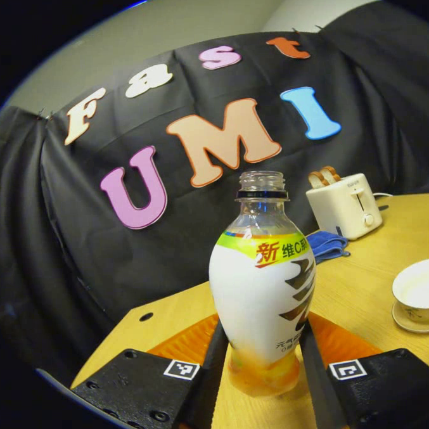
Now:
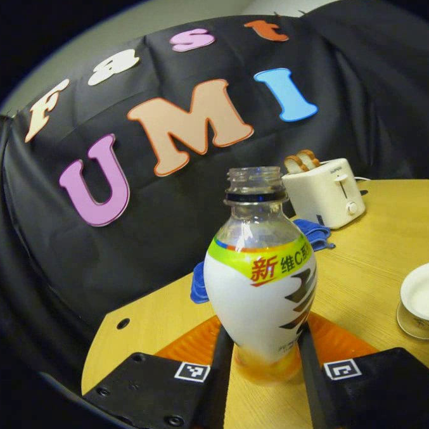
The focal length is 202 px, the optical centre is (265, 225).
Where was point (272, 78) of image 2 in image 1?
[297, 97]
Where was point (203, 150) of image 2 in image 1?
[235, 165]
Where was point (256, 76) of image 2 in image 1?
[282, 95]
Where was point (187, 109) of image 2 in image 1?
[221, 127]
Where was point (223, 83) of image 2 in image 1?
[252, 102]
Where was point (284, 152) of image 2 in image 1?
[309, 169]
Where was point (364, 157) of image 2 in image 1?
[387, 174]
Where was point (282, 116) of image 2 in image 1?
[308, 134]
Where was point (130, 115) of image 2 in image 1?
[169, 129]
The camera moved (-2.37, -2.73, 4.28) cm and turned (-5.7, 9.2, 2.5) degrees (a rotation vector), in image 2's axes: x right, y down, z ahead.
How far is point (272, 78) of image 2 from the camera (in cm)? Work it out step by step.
In image 1: (297, 97)
Lens distortion: too large to triangulate
Estimated depth ≈ 61.1 cm
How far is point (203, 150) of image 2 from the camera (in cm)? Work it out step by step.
In image 1: (235, 165)
Lens distortion: too large to triangulate
Estimated depth ≈ 61.0 cm
